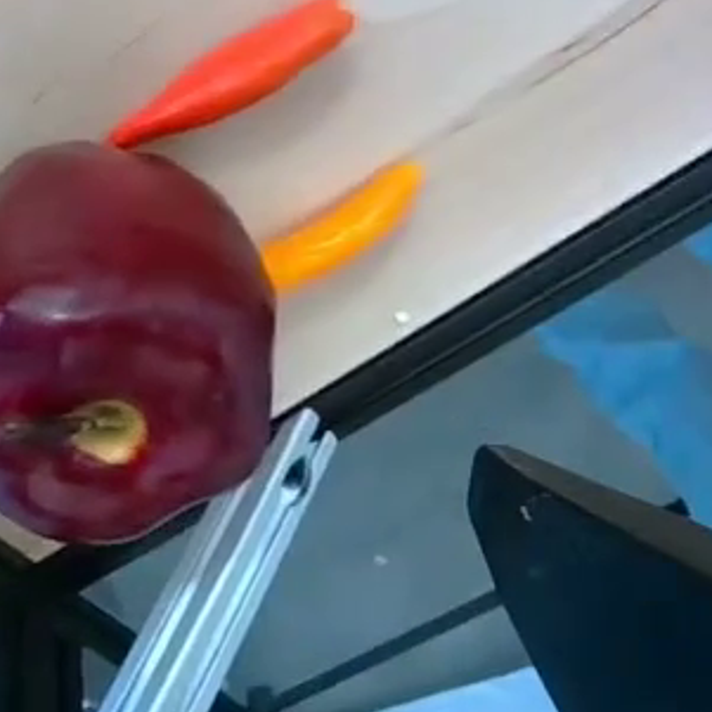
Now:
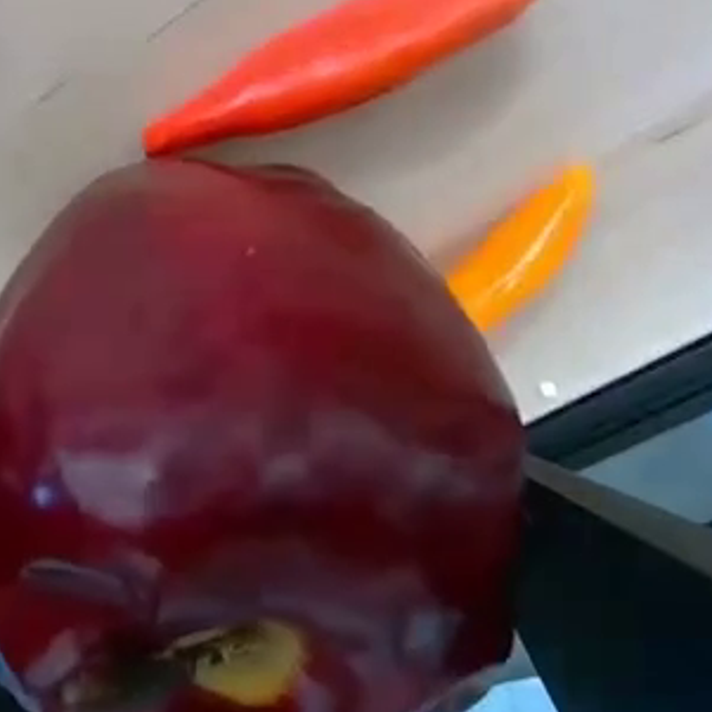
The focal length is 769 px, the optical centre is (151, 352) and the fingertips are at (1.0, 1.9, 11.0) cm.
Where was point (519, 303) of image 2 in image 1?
[366, 245]
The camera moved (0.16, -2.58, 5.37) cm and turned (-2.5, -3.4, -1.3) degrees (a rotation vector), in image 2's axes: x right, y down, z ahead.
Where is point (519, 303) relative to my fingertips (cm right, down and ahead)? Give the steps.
In image 1: (366, 245)
Lens distortion: small
Without the rotation = (366, 245) rotated by (2.5, 3.4, 1.3) degrees = (421, 214)
Parallax in x = 421 − 519 = -98 px
Pixels from centre = 421 − 151 = 270 px
Depth = (focal length × move right − pixels from centre × move ahead) / parallax = (769 × 0.16 − 270 × 5.37) / (-98) = (123.04 − 1449.9) / (-98) = -1326.86 / (-98) = 13.5 cm
Right of the camera = (x − centre x) × depth / focal length = (519 − 151) × 13.5 / 769 = 6.5 cm
Down from the camera = (y − centre y) × depth / focal length = (303 − 352) × 13.5 / 769 = -0.9 cm
From the fingertips = (right, down, depth) − fingertips = (6.5, -0.9, 13.5) − (1.0, 1.9, 11.0) = (5.5, -2.8, 2.5) cm
Between the fingers? no
